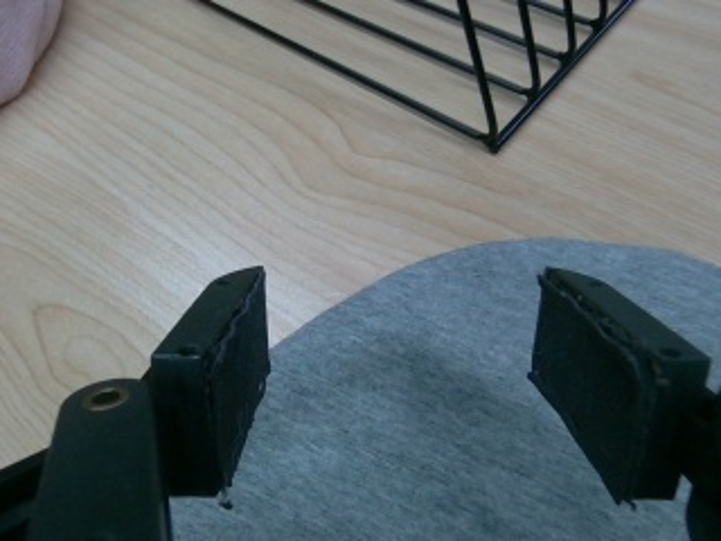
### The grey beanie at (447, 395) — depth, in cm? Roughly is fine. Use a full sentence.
From where the picture was taken, the grey beanie at (447, 395) is about 14 cm away.

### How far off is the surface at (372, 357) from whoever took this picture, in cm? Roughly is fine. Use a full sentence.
From the viewpoint of this photo, the surface at (372, 357) is 14 cm away.

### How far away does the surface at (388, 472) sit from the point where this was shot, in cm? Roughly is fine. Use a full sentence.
Along the camera's viewing axis, the surface at (388, 472) is 13 cm out.

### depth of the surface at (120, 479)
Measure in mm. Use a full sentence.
In this image, the depth of the surface at (120, 479) is roughly 53 mm.

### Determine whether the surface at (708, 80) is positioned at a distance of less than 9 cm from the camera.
no

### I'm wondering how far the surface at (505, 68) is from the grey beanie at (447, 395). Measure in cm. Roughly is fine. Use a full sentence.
Measured in 3D, the distance from the grey beanie at (447, 395) to the surface at (505, 68) is 15 cm.

